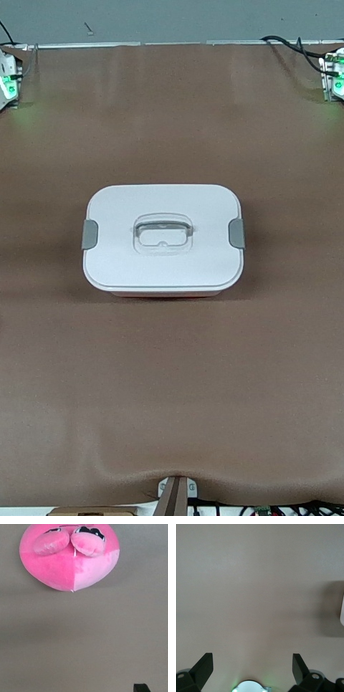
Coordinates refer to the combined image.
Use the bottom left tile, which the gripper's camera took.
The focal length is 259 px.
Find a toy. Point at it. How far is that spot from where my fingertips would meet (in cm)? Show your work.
Where the fingertips would meet: at (57, 688), depth ≈ 16.4 cm
Toy: at (69, 558), depth ≈ 42.9 cm
Ahead = object depth - fingertip depth = 42.9 - 16.4 = 26.5 cm
Right of the fingertips ≈ 0.1 cm
Down from the fingertips ≈ -12.0 cm
Straight-line distance = √(ahead² + right² + down²) = √(26.5² + 0.1² + (-12.0)²) = 29.1 cm
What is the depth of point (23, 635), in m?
0.608
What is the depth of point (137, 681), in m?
0.621
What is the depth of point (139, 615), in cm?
59.3
